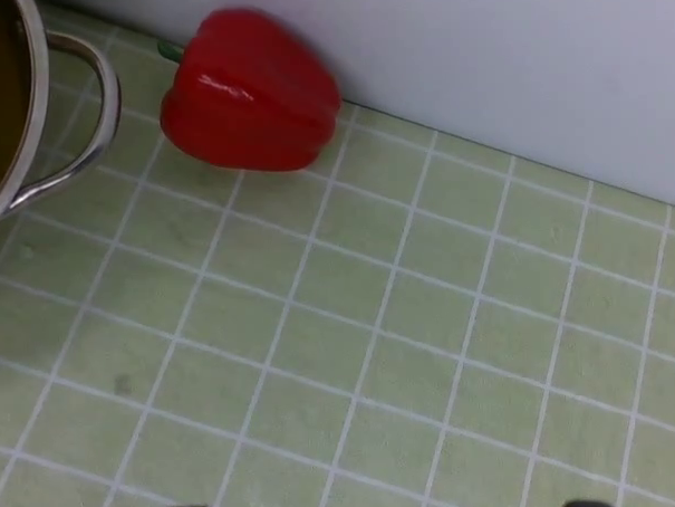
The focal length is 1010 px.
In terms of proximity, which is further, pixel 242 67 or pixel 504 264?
pixel 504 264

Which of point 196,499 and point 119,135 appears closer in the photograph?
point 196,499

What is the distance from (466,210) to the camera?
0.575 m

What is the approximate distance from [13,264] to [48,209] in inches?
1.40

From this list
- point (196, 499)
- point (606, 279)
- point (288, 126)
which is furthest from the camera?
point (606, 279)

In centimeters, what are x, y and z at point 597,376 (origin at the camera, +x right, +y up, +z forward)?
(14.0, -6.6, 53.8)

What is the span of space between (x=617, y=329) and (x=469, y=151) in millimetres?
134

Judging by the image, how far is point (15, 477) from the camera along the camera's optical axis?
1.539 ft

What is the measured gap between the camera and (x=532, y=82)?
54.2 cm

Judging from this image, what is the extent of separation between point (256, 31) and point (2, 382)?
0.216 meters

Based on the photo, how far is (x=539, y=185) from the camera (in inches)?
23.22

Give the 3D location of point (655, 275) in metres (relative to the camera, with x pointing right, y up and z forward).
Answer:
(0.181, -0.012, 0.574)

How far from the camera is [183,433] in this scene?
0.490 m

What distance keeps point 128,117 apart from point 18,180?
0.397 ft

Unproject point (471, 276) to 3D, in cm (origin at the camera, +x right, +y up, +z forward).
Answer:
(7.4, -1.3, 55.5)

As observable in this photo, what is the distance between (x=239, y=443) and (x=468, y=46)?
0.235m

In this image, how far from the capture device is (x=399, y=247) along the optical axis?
556 millimetres

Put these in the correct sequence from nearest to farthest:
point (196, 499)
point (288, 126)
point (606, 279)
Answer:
1. point (196, 499)
2. point (288, 126)
3. point (606, 279)

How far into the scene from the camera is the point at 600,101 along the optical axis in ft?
1.772

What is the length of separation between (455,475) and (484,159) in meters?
0.191

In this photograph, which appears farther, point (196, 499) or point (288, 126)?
point (288, 126)

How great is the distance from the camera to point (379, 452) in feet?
1.643

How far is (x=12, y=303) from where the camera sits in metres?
0.508
